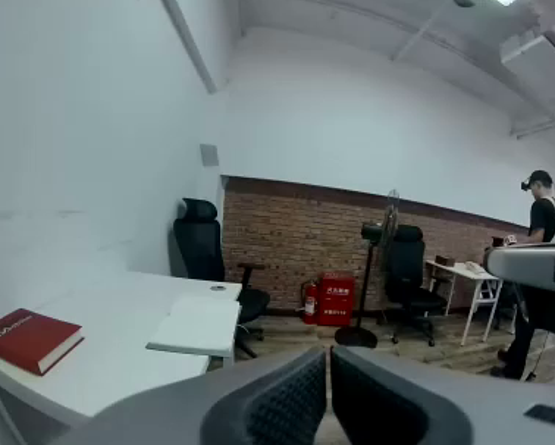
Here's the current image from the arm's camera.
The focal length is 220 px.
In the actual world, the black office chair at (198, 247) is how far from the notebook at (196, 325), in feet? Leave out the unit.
3.6
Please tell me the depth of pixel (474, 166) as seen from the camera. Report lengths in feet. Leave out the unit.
6.5
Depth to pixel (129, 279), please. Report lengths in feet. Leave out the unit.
3.0
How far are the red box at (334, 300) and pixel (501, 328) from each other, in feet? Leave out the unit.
7.2
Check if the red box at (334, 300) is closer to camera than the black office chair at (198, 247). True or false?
false
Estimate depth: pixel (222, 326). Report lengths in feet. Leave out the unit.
1.9
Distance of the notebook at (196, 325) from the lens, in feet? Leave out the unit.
1.9
